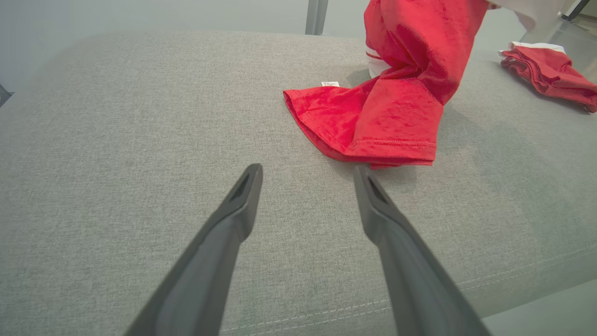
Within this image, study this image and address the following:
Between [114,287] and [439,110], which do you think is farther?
[439,110]

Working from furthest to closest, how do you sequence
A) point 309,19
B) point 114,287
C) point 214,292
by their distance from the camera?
point 309,19
point 114,287
point 214,292

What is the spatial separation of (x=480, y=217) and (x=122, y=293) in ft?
1.089

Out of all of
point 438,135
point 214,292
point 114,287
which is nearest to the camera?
point 214,292

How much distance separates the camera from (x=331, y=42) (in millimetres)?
428

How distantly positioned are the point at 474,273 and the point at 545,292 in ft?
0.312

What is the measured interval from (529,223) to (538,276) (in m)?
0.054

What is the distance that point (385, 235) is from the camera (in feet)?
0.240

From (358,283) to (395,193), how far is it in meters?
0.095

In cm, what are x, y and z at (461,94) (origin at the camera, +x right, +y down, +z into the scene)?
(25.7, -10.5, 34.8)

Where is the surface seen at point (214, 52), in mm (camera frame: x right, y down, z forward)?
(-130, -168, 349)

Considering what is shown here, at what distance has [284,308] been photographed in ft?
0.572

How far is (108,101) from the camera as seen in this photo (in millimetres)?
261

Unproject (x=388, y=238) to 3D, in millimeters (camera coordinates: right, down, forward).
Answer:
(29, 25, 71)

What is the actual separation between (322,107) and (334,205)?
126 millimetres

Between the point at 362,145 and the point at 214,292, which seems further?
the point at 362,145

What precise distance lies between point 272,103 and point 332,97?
0.076m

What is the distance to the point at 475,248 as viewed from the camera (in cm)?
21.8

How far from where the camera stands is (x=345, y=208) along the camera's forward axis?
0.217m

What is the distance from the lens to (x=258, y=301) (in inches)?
6.84

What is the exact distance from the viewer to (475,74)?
1.339 feet

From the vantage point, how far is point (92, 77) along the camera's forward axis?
11.43 inches

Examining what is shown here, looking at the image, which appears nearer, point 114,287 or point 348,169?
point 114,287
